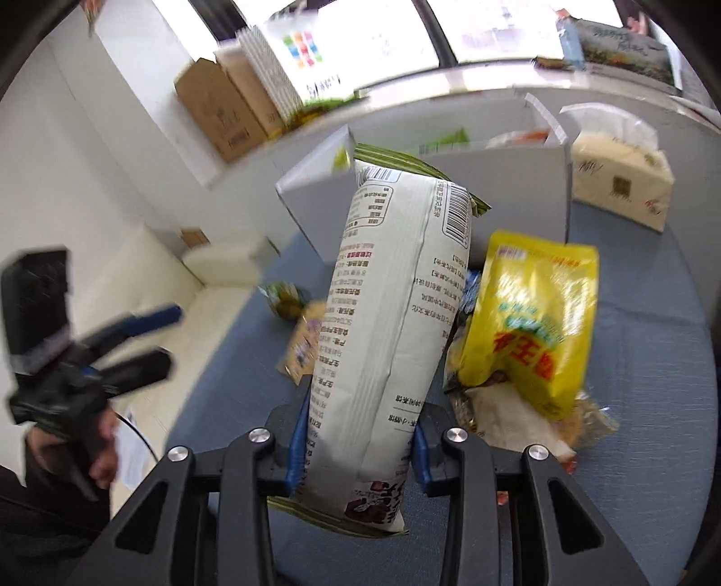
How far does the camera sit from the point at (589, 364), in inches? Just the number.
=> 5.8
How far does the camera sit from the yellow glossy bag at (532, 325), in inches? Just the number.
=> 5.1
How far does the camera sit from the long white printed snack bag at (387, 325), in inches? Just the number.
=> 3.4
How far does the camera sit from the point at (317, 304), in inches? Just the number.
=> 10.1
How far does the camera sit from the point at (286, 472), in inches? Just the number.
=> 2.6
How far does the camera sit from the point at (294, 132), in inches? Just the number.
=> 22.0
